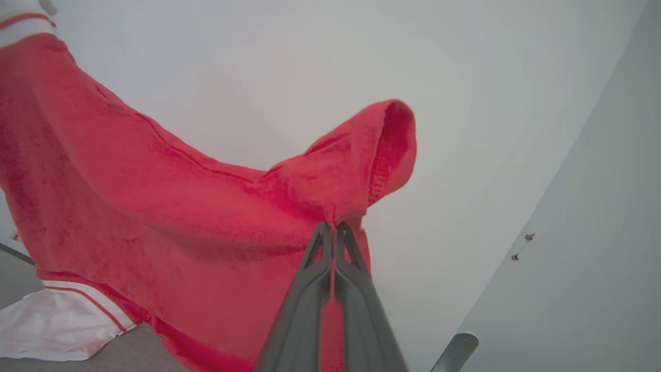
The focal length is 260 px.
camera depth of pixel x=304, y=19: 28 centimeters
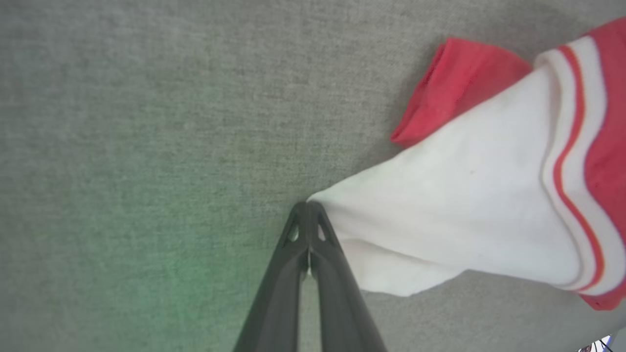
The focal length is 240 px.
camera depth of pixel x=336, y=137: 9 centimeters
